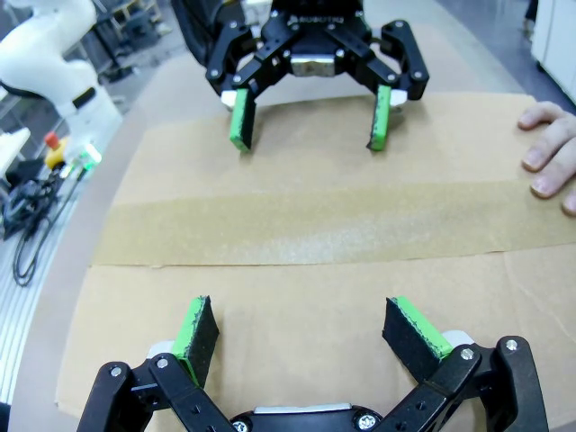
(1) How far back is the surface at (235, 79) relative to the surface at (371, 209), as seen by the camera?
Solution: 3.6 centimetres
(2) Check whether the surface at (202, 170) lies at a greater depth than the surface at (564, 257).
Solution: yep
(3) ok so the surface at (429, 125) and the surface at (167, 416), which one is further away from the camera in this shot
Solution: the surface at (429, 125)
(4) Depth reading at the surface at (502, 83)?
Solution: 177.6 centimetres
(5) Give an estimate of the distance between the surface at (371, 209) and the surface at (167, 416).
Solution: 14.1 centimetres
